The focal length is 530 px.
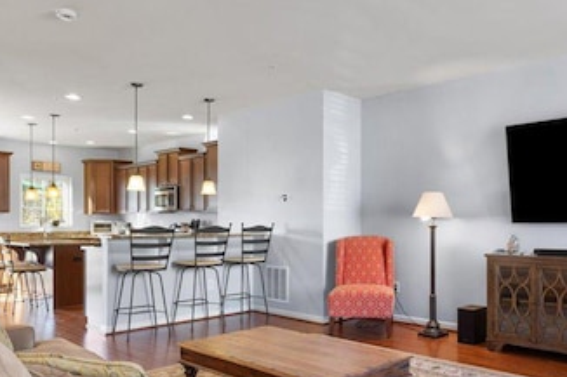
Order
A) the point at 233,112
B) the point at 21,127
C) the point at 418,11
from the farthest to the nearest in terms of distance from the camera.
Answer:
the point at 21,127 > the point at 233,112 > the point at 418,11

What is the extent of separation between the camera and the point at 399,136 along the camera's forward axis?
5907mm

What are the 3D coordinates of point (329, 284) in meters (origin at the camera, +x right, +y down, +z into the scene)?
(0.55, 1.10, 6.03)

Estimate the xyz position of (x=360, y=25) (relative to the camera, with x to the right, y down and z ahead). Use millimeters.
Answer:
(601, -1227, 4004)

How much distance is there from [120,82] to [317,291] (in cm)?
310

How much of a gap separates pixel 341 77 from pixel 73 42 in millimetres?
2409

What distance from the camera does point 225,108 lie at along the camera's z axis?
7.10m

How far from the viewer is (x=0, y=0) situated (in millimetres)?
3860

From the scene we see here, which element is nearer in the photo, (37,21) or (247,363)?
(247,363)

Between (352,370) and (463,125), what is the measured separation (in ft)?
11.3

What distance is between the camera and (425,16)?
148 inches

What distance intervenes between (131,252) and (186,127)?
3606mm

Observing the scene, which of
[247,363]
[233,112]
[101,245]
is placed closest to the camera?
[247,363]

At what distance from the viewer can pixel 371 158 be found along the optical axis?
20.5 ft

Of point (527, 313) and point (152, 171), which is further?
point (152, 171)

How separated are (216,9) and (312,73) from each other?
1.70 metres

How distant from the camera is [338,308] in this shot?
5299mm

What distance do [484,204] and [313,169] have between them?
1984mm

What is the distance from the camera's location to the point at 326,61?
495cm

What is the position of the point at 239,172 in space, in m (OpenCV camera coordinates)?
(-0.54, -0.20, 7.21)

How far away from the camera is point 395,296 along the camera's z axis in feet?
19.0

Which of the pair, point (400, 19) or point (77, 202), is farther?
point (77, 202)

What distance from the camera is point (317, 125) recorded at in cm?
607
